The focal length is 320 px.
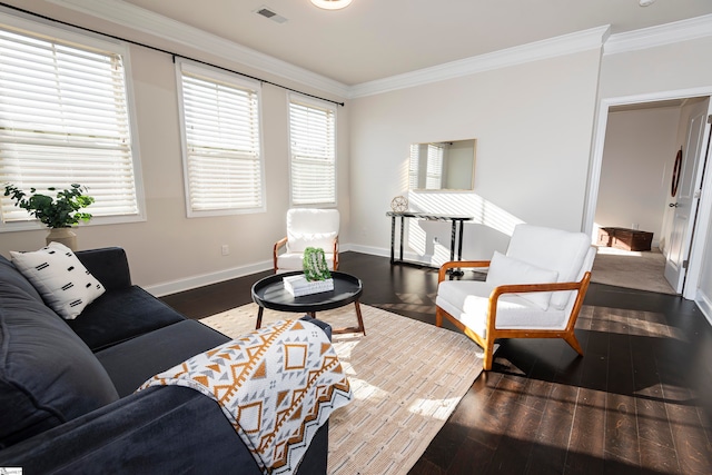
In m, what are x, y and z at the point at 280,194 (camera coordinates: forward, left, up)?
(4.61, 1.08, 0.62)

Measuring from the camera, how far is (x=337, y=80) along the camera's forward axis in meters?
5.08

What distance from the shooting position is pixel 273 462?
0.80 metres

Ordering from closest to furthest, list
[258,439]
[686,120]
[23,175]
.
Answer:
[258,439] < [23,175] < [686,120]

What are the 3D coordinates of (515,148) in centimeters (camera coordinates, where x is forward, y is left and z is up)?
(404, -201, 112)

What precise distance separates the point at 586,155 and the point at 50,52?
526cm

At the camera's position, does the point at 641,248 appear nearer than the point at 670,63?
No

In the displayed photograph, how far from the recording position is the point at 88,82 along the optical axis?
9.40ft

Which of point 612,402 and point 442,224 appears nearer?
point 612,402

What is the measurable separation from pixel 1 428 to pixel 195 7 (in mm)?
3554

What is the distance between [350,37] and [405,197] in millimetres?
2356

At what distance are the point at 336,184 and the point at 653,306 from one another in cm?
434

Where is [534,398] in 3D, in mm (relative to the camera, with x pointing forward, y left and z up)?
(1859, -1034, -935)

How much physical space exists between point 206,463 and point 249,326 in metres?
2.18

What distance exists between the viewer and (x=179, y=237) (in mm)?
3600

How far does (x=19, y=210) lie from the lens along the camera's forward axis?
8.72 ft

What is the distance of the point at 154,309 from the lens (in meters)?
1.97

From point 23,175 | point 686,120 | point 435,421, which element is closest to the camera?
point 435,421

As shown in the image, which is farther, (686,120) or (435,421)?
(686,120)

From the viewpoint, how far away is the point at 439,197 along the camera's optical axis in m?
4.76

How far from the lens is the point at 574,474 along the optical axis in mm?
1372

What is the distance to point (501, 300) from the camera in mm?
2197

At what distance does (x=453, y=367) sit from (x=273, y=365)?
5.62 feet
